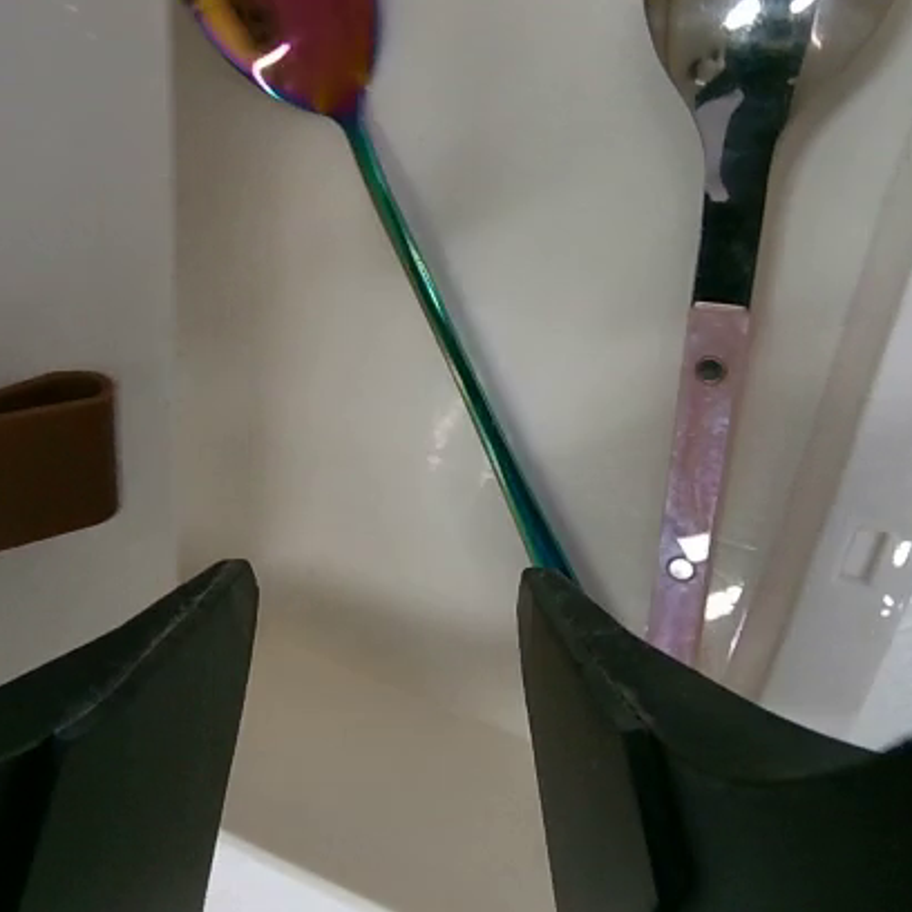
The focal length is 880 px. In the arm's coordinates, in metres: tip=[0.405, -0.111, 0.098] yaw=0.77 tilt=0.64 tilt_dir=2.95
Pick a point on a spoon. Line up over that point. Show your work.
Spoon: at (285, 1)
Going straight down, the gripper lands at: (514, 451)
Offset right in the picture ≈ -0.045 m
Offset up in the picture ≈ 0.096 m
Picture right, in the arm's axes = (cos(yaw), sin(yaw)) = (cos(0.77), sin(0.77)) = (0.718, 0.696)
Picture up, in the arm's axes = (-sin(yaw), cos(yaw)) = (-0.696, 0.718)
Move = offset right × picture right + offset up × picture up = -0.045 × (0.718, 0.696) + 0.096 × (-0.696, 0.718) = (-0.099, 0.038) m
New position = tip + move = (0.405, -0.111) + (-0.099, 0.038) = (0.306, -0.073) m
Length of the move = √((-0.099)² + 0.038²) = 0.106 m
Lined up to begin with (within 0.02 m)? 0.106 ≥ 0.02, so no
